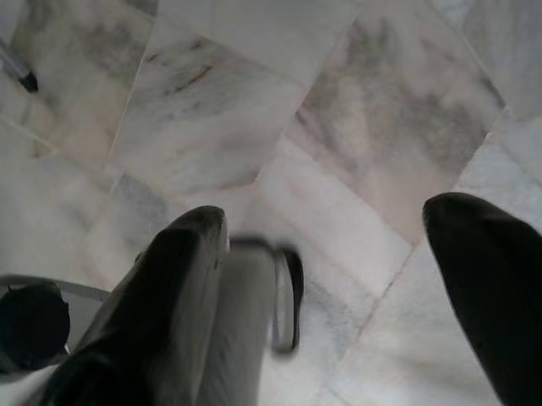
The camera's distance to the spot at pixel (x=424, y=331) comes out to 59.1 cm.
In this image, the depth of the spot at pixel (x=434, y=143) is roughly 59.3 cm.
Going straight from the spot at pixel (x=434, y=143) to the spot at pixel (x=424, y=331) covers 32.7 cm.
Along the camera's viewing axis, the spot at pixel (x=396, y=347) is 59.8 cm out.
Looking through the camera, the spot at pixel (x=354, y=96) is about 61.4 cm away.
